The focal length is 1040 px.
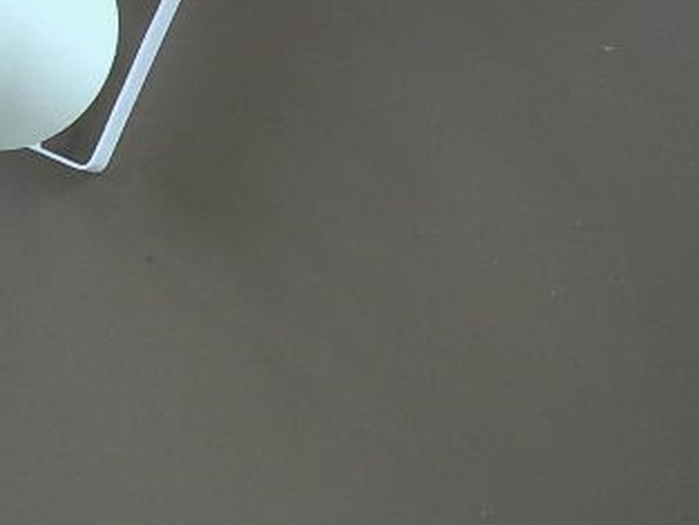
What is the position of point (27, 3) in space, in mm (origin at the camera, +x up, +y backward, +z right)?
(71, -284, -87)

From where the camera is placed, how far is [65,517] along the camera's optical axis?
41.1 cm

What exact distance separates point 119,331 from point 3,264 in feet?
0.177

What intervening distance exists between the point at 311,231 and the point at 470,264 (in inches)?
2.46

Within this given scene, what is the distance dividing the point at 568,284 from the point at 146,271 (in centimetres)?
16.3

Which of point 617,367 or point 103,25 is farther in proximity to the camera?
point 617,367

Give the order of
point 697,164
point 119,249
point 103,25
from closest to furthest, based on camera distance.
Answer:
point 103,25
point 697,164
point 119,249

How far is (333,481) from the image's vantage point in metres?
0.399

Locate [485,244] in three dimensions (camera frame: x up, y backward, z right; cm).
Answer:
(0.7, -39.4, 5.2)

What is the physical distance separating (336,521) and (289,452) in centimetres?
3.1

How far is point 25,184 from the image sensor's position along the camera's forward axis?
0.416 metres

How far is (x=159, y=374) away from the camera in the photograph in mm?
408

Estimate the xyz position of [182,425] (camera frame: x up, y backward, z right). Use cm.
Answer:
(-6.3, -40.6, -6.4)

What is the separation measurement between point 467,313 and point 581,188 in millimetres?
64

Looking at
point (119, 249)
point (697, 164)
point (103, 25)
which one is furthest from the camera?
point (119, 249)

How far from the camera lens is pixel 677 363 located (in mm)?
385

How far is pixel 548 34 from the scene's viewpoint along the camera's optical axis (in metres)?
0.393

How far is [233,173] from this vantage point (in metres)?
0.406

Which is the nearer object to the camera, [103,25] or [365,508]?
[103,25]

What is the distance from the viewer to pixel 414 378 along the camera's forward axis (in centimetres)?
39.6

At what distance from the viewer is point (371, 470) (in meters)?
0.397
